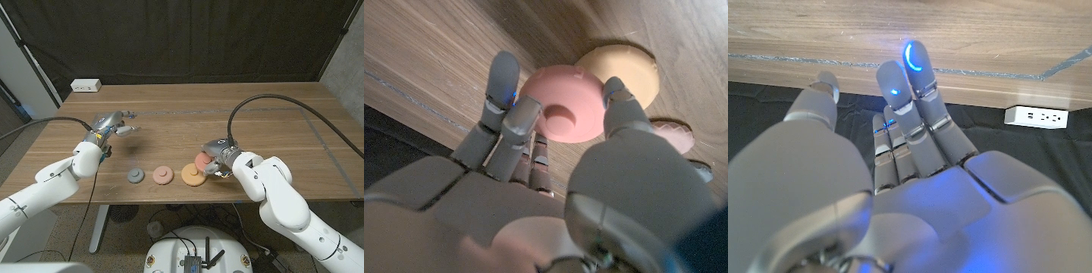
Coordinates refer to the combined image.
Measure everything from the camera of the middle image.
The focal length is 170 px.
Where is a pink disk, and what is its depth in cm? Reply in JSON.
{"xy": [565, 112], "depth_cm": 13.1}
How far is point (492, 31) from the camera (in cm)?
19.1
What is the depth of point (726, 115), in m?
0.183
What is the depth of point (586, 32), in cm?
16.0
